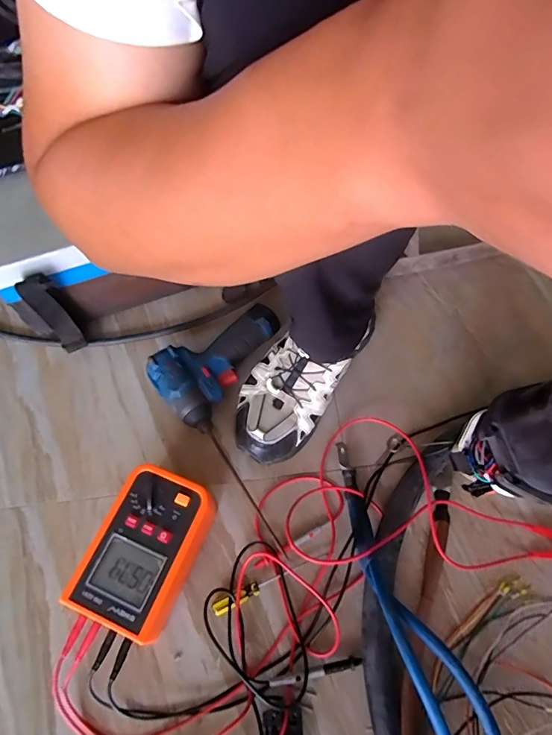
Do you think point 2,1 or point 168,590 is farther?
point 2,1

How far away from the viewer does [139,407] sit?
0.61 meters

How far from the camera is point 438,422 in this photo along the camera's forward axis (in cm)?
57.7

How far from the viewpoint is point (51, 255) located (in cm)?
52.7

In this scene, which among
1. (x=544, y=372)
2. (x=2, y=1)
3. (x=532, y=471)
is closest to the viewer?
(x=532, y=471)

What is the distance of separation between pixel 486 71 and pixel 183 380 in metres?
0.52

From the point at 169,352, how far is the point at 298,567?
308 millimetres

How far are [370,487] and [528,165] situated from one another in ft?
1.64

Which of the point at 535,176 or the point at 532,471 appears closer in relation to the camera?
the point at 535,176

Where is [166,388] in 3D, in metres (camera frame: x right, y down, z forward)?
(-0.140, 0.027, 0.553)

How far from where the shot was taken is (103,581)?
44.7 cm

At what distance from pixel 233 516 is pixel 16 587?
260 millimetres

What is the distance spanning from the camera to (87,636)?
1.457 ft

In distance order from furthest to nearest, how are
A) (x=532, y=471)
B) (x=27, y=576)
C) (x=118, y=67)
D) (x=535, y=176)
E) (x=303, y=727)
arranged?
(x=27, y=576)
(x=303, y=727)
(x=532, y=471)
(x=118, y=67)
(x=535, y=176)

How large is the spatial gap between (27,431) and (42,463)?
0.06m

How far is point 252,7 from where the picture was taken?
170 millimetres

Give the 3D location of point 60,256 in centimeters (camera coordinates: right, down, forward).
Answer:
(-26.5, -13.6, 53.1)

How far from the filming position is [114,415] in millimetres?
602

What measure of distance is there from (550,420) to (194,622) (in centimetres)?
43.0

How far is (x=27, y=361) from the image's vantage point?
63.9cm

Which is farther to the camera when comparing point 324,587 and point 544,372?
point 544,372

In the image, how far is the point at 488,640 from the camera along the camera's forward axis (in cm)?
45.8

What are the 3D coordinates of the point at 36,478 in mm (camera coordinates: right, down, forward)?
(-309, 143, 559)
